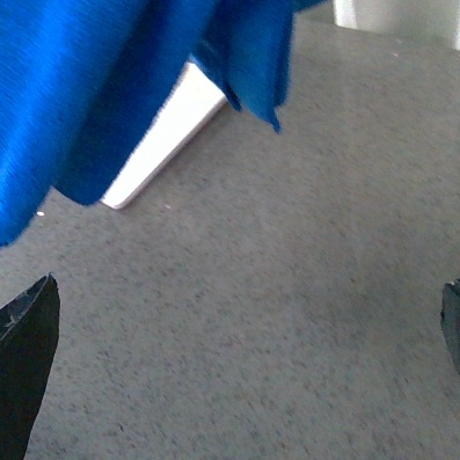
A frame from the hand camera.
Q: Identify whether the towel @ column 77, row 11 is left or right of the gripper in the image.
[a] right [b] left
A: [b] left
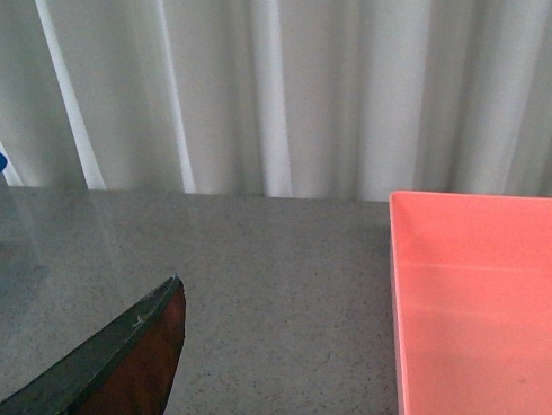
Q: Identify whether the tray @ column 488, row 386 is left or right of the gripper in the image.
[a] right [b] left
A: [a] right
